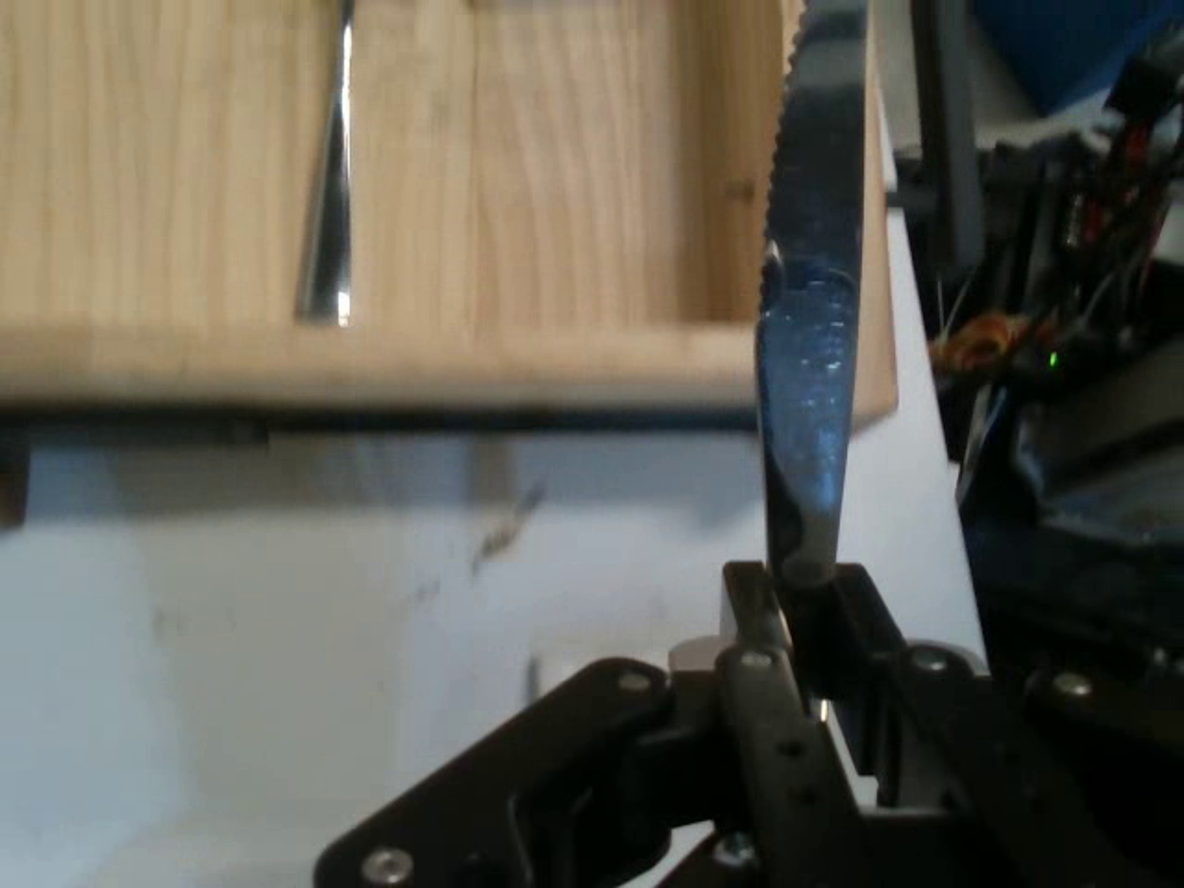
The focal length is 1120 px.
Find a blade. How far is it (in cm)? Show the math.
Pixel: (807, 324)
Endpoints: (763, 290), (857, 295)
Size in pixels = √((857 - 763)² + (295 - 290)²) = 94 px
Actual size ≈ 1.4 cm
Depth = focal length · actual size / size in pixels = 1120 · 1.4 / 94 = 16.7 cm
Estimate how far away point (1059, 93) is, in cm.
114.2
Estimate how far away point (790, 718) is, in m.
0.12
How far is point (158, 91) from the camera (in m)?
0.44
